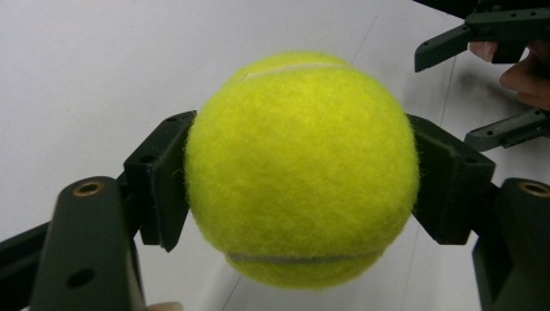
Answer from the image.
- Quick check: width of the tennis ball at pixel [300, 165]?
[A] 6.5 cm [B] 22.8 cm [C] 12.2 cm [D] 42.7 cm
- A
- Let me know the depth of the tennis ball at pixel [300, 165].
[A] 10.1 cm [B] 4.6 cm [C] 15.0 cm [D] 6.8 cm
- D
